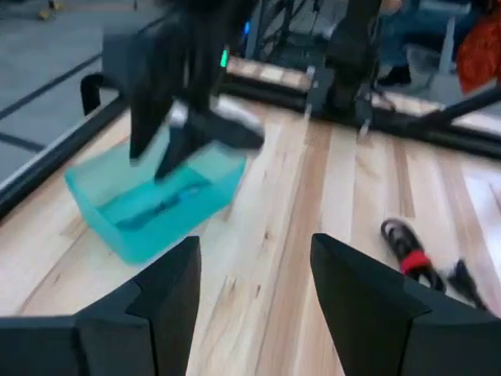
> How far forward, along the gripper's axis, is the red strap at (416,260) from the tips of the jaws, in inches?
about 9.2 in
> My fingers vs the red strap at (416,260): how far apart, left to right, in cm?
right 20.6 cm
